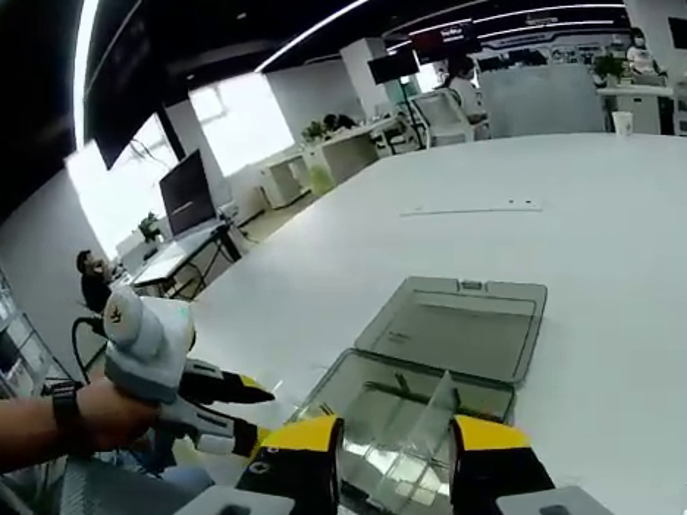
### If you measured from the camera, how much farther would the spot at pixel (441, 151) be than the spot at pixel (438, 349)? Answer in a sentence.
Relative to the camera, the spot at pixel (441, 151) is deeper than the spot at pixel (438, 349) by 79.6 cm.

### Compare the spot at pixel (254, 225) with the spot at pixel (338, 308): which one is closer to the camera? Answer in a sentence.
Checking the spot at pixel (254, 225) against the spot at pixel (338, 308), the one with less depth is the spot at pixel (338, 308).

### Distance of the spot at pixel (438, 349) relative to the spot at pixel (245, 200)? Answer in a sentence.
The estimated distance from the spot at pixel (438, 349) to the spot at pixel (245, 200) is 495.7 cm.

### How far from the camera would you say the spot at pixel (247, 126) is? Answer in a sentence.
The distance between the lens and the spot at pixel (247, 126) is 474.9 cm.

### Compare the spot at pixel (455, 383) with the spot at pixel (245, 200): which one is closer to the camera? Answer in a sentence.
Out of the spot at pixel (455, 383) and the spot at pixel (245, 200), closest to the camera is the spot at pixel (455, 383).

